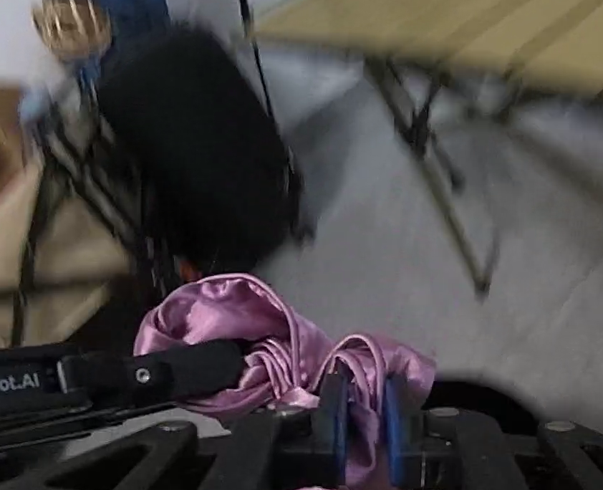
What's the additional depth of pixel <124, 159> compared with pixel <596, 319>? 35.6 centimeters more distance.
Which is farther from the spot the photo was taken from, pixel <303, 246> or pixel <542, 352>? Pixel <303, 246> is further away.
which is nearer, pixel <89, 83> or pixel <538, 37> Pixel <538, 37>, I think.
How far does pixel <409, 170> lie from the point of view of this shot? 114.8 centimeters from the camera.
